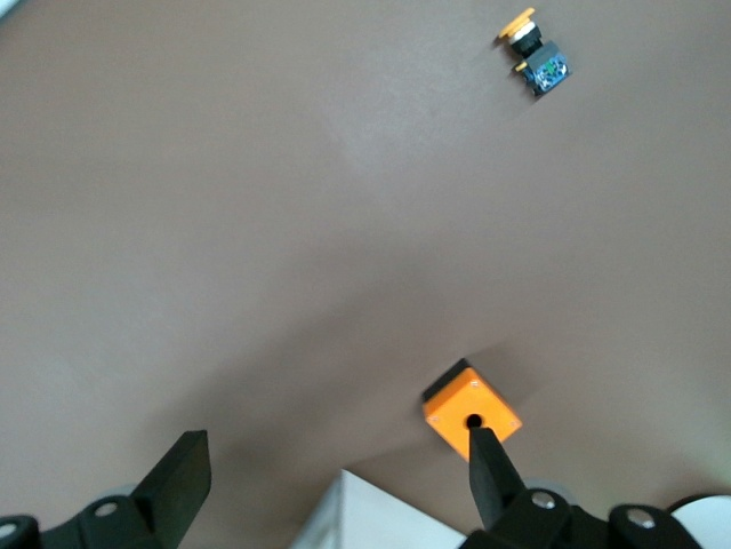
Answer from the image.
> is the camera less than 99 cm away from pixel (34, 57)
yes
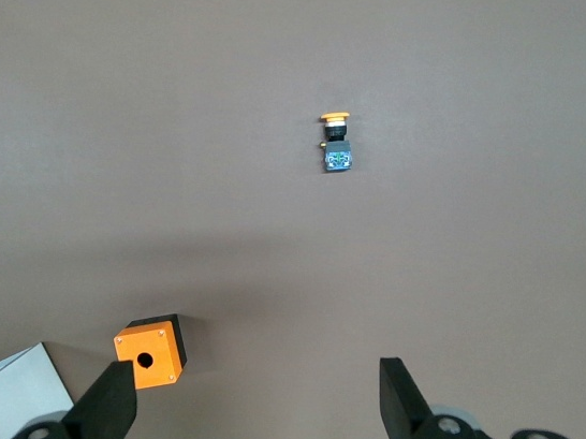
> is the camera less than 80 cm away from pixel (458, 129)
yes
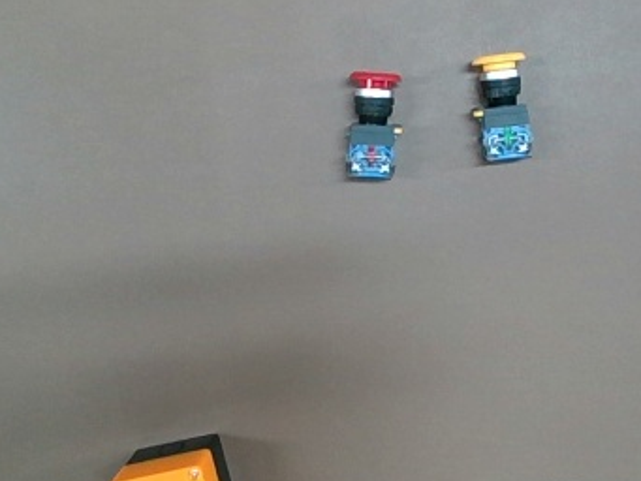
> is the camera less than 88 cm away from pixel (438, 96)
yes
